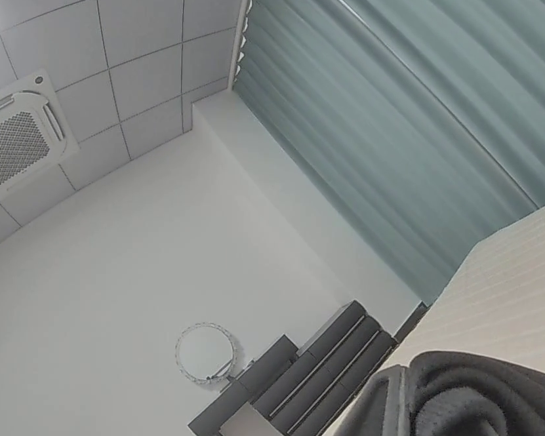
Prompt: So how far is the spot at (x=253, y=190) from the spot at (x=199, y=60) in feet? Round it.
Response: It's about 4 feet.

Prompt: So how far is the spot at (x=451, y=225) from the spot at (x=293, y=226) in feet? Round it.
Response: It's about 5 feet.

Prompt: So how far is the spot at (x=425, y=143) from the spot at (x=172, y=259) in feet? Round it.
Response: It's about 8 feet.

